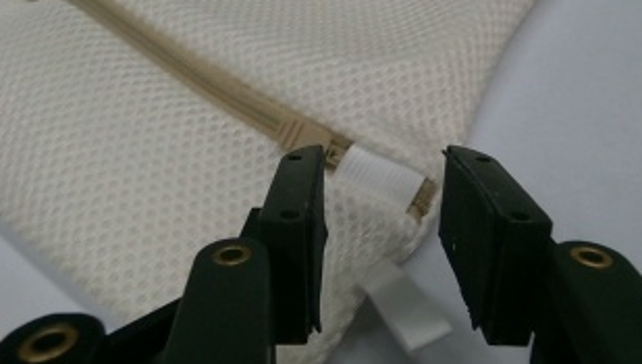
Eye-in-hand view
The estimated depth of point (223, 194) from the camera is 5.0 inches.
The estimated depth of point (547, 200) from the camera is 5.3 inches.
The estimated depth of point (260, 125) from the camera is 5.6 inches.
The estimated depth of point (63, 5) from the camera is 7.4 inches.
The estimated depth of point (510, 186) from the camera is 3.2 inches.
